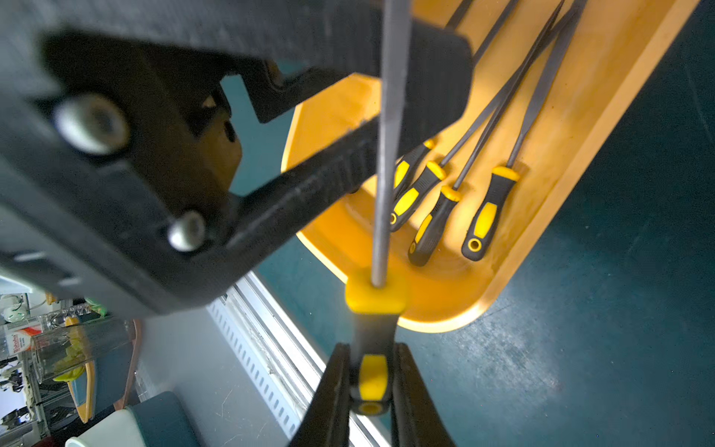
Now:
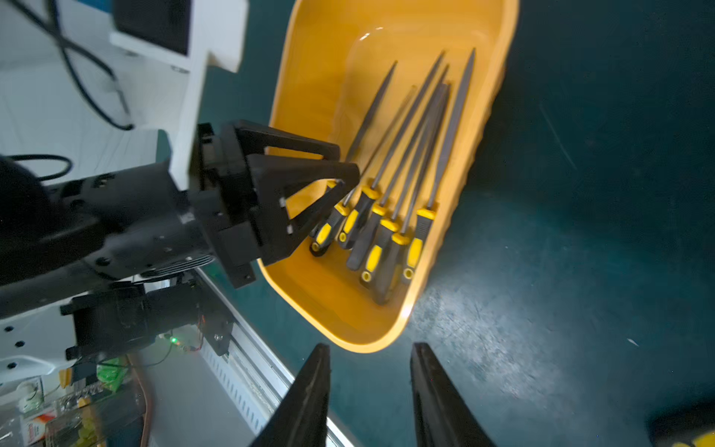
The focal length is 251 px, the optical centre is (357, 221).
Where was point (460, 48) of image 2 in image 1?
out of view
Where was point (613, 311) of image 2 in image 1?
[711, 318]
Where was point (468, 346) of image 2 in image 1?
[511, 329]
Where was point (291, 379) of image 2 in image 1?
[295, 332]
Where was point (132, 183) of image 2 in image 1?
moved
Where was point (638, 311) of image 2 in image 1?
out of view
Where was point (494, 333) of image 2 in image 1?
[547, 320]
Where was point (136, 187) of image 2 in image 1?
moved
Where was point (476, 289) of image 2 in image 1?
[536, 270]
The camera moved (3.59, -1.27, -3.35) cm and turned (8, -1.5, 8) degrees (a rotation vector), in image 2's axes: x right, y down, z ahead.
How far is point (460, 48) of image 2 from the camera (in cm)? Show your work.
Same point in image 1: out of view, so can't triangulate
Estimated depth ≈ 19.3 cm
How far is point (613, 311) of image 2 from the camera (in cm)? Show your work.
Same point in image 1: (711, 318)
Lens distortion: small
With the camera's turn undone = (711, 318) rotated by (-8, 1.5, -8) degrees = (765, 308)
Parallax in x = 765 - 613 = 152 px
Pixels from centre = 765 - 357 = 408 px
Depth = (focal length · move right - pixels from centre · move ahead) / parallax = (251 · 3.59 - 408 · (-3.35)) / 152 = (901.09 - (-1366.8)) / 152 = 2267.89 / 152 = 14.9 cm
